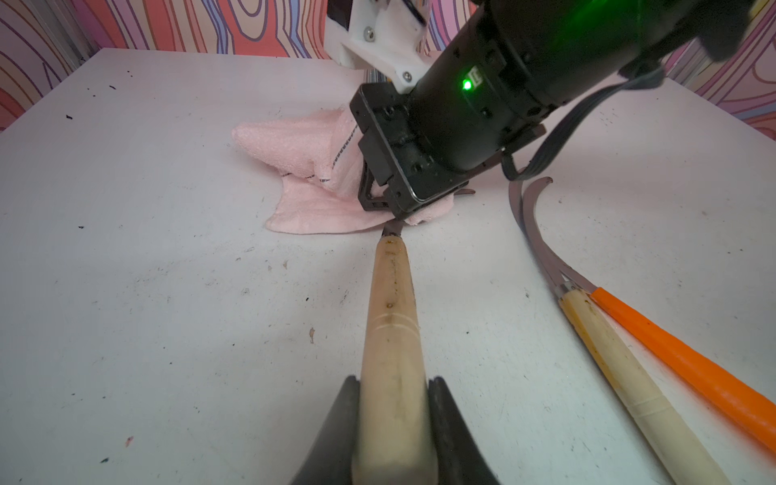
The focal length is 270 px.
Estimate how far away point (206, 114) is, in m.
0.35
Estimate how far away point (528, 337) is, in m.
0.21
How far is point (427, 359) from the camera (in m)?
0.20
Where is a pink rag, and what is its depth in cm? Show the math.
Location: (308, 147)
Edges: (291, 118), (333, 233)
Span in pixels = √((333 - 291)² + (233 - 118)²) = 122 px
True span ≈ 11.2 cm
Depth = focal length · true span / span in pixels = 270 · 11.2 / 122 = 24.8 cm
